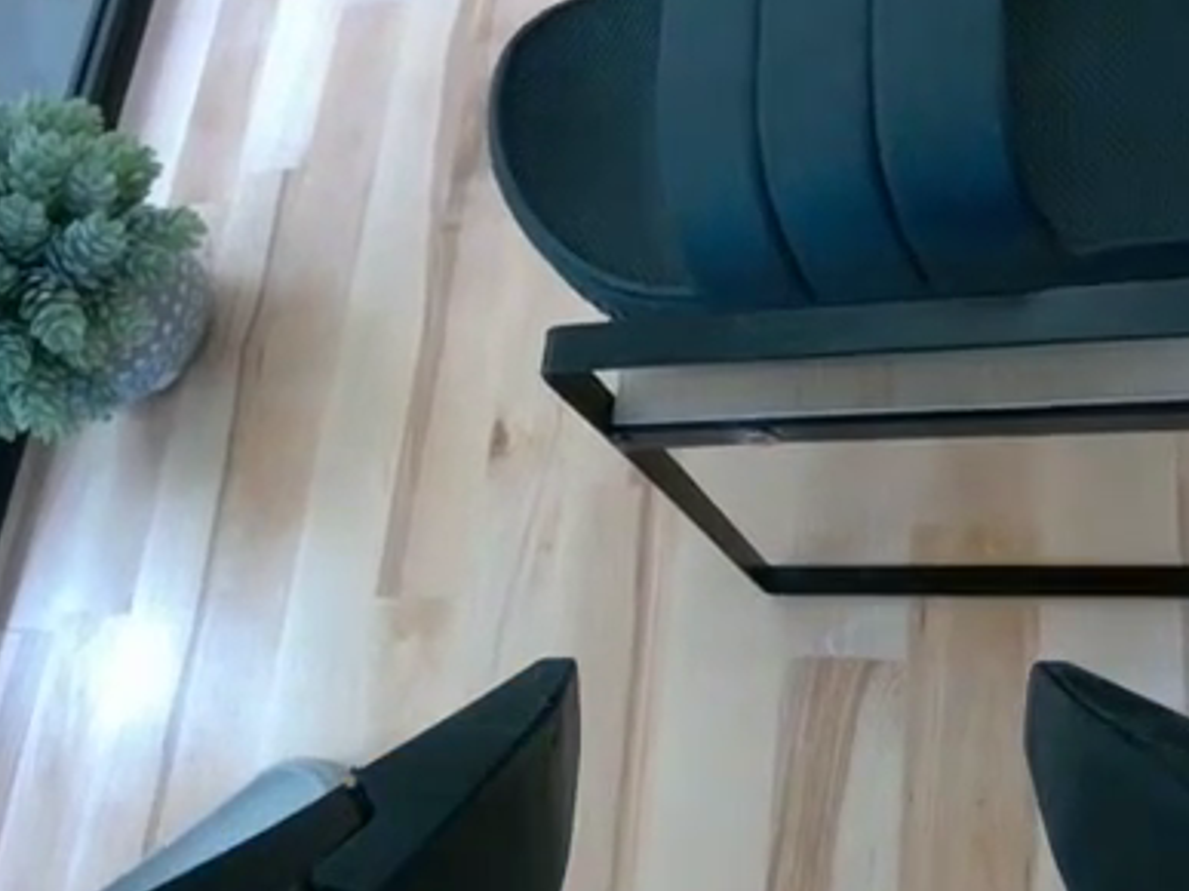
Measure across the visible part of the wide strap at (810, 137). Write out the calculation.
Actual span: about 2.0 cm
Edges: (763, 146), (875, 126)
Apparent span = sqrt((875 - 763)^2 + (146 - 126)^2) = 114 px
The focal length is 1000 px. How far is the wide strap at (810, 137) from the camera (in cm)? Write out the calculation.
Depth = focal length * actual span / apparent span = 1000 * 2.0 / 114 = 17.5 cm
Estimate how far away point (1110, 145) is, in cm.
18.3
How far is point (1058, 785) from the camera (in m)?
0.10
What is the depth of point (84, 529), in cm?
47.6
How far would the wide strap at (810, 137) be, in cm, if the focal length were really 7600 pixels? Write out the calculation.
Depth = focal length * actual span / apparent span = 7600 * 2.0 / 114 = 133.3 cm
